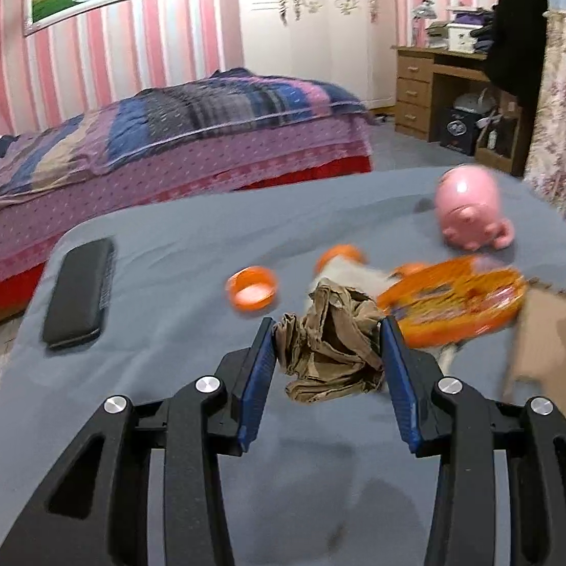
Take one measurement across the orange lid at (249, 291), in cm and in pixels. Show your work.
True size ≈ 4.6 cm
Edge pixels: (228, 298), (277, 282)
Size in the image = sqrt((277 - 228)^2 + (298 - 282)^2) = 52 px
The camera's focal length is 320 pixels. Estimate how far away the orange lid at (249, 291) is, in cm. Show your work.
Depth = focal length * true size / size in the image = 320 * 4.6 / 52 = 28.3 cm
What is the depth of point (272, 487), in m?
0.14
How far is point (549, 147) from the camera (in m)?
0.92
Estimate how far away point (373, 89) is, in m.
2.81
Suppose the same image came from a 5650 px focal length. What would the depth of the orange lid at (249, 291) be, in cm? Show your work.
Depth = focal length * true size / size in the image = 5650 * 4.6 / 52 = 499.8 cm
